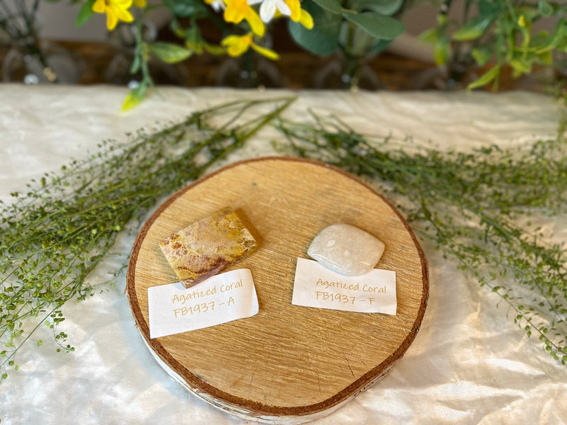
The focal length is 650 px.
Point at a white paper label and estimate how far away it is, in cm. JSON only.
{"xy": [201, 302], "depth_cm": 34.2}
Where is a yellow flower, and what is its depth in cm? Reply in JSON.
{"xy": [244, 44], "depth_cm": 40.7}
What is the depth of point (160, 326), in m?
0.333
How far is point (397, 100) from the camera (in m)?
0.486
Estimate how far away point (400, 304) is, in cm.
34.7
